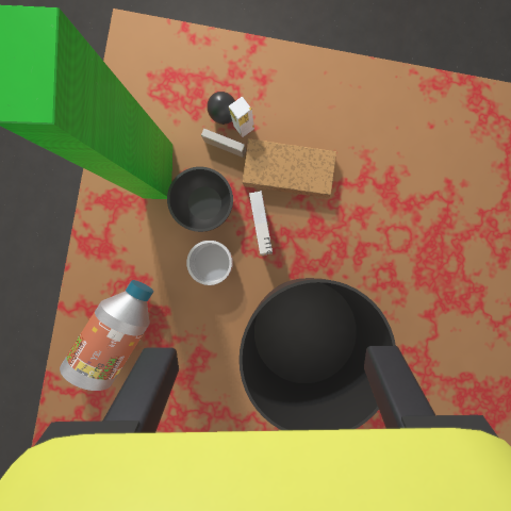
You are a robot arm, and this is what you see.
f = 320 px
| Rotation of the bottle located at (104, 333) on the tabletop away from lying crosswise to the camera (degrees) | 58° |
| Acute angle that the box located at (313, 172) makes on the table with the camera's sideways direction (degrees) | 8° |
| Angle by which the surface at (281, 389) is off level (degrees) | 87° |
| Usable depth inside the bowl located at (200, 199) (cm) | 2.8cm |
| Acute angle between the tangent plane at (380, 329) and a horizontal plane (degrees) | 89° |
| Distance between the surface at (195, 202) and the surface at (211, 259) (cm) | 8.0cm |
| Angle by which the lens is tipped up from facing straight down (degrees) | 3° |
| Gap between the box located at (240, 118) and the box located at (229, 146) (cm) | 1.5cm |
